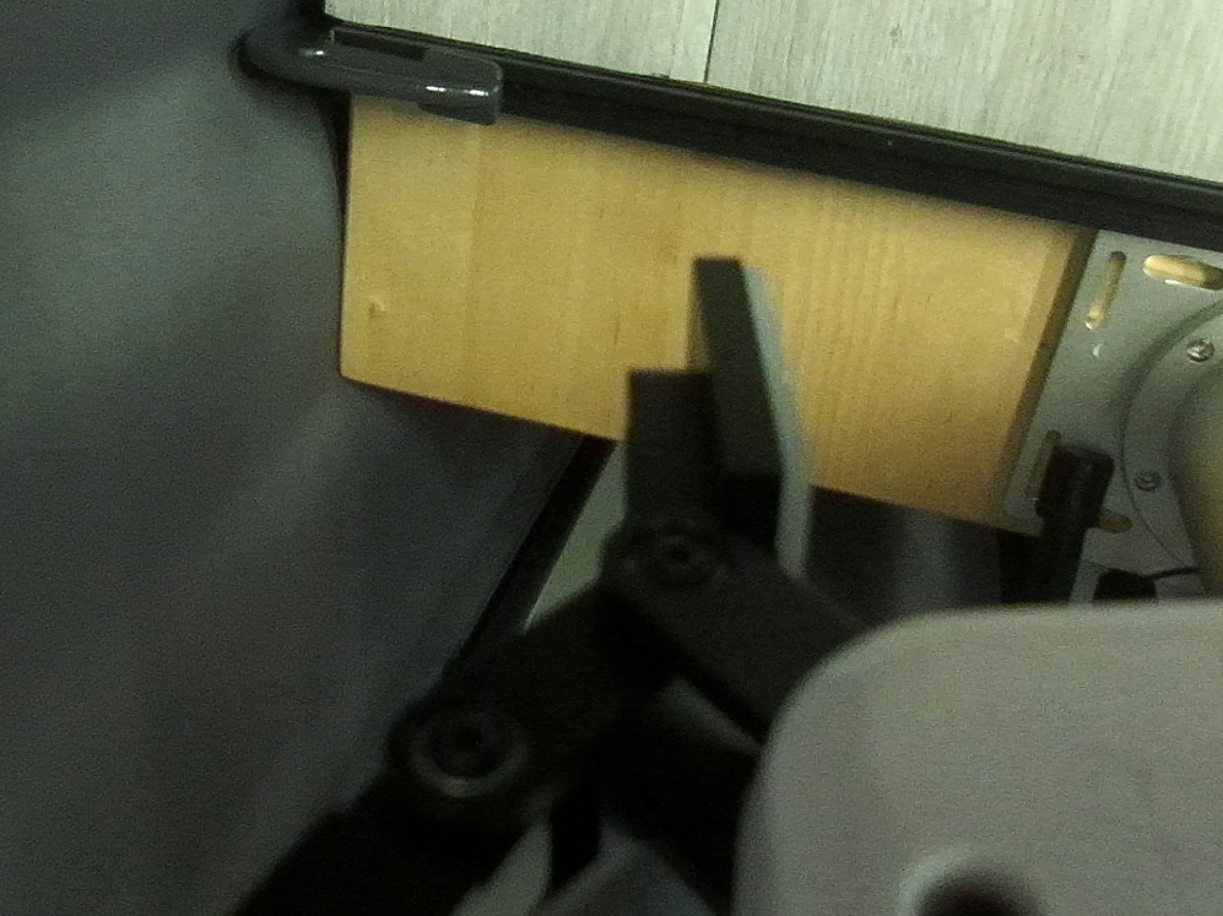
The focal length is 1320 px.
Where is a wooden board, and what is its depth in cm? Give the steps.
Position in the image: (530, 227)
Endpoints: (347, 232), (1038, 377)
Apparent size = √((1038 − 347)² + (377 − 232)²) = 706 px
True size ≈ 29.0 cm
Depth = focal length × true size / apparent size = 1320 × 29.0 / 706 = 54.2 cm
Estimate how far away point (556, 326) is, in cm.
55.9
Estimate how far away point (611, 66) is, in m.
0.512
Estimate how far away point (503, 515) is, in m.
0.783
